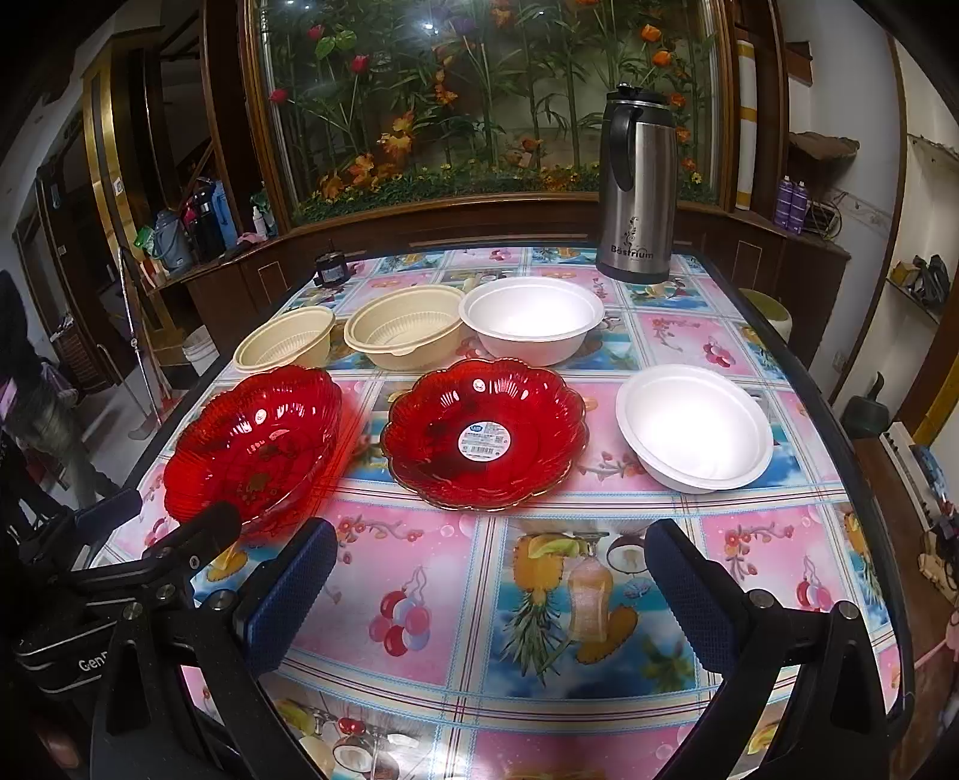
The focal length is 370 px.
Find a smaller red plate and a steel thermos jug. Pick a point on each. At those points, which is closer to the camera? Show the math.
Smaller red plate: pixel (486, 432), depth ≈ 31.4 cm
Steel thermos jug: pixel (636, 186), depth ≈ 41.6 cm
Comparison: 31.4 < 41.6
Answer: smaller red plate
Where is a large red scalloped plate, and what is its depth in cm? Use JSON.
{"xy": [258, 441], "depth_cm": 33.2}
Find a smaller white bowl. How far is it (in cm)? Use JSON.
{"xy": [696, 426], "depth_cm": 28.6}
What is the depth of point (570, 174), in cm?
110.9
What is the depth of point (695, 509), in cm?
23.9
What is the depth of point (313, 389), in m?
0.33
